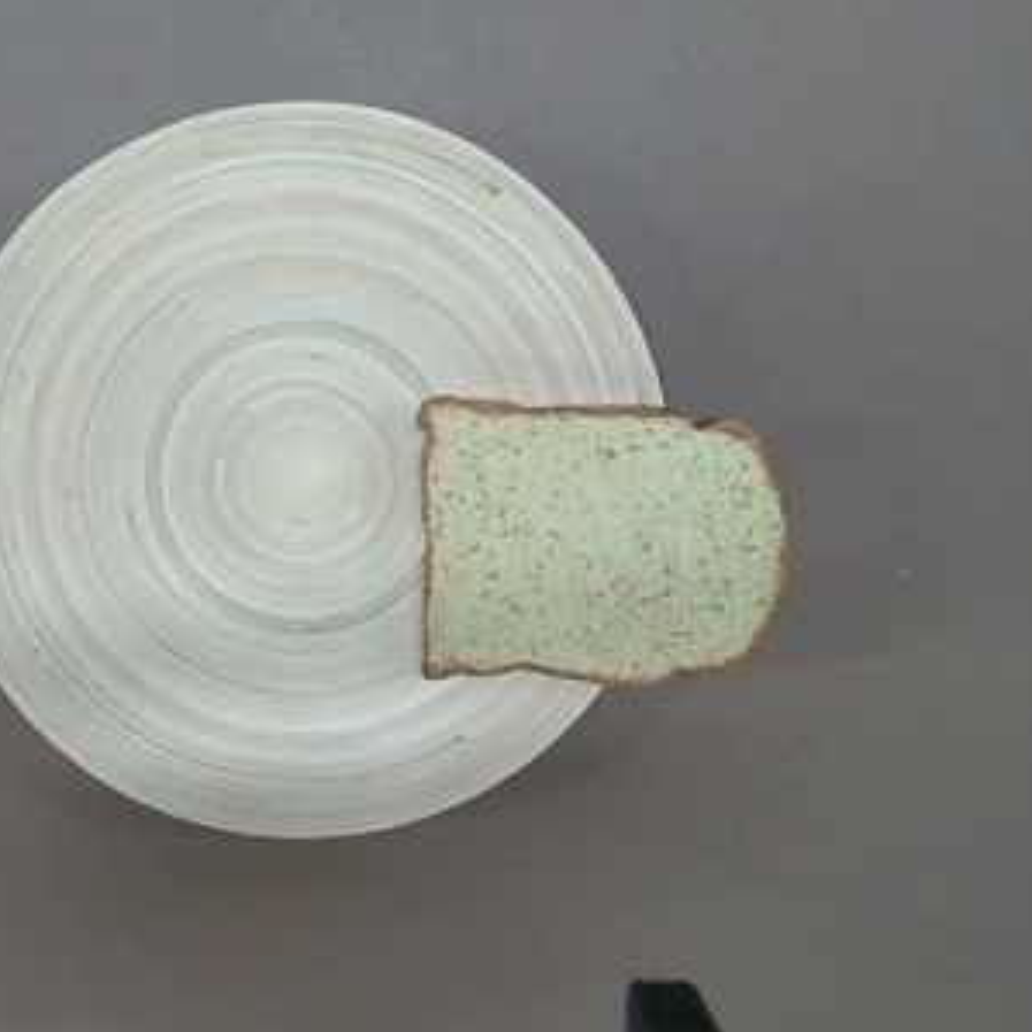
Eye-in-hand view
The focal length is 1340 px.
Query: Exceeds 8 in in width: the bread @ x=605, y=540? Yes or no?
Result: no
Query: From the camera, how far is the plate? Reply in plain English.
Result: About 21.7 in.
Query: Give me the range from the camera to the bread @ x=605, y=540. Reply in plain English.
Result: About 20.5 in.
